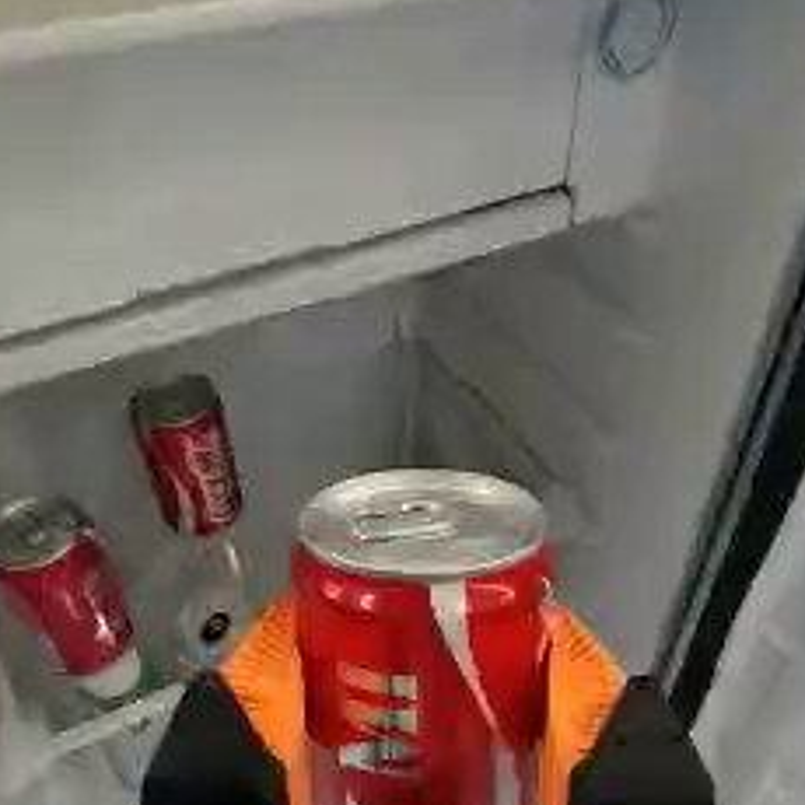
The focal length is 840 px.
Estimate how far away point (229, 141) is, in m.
0.26
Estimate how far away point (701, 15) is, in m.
0.32
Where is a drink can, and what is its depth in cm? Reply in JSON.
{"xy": [47, 568], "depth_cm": 43.7}
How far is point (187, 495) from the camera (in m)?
0.56
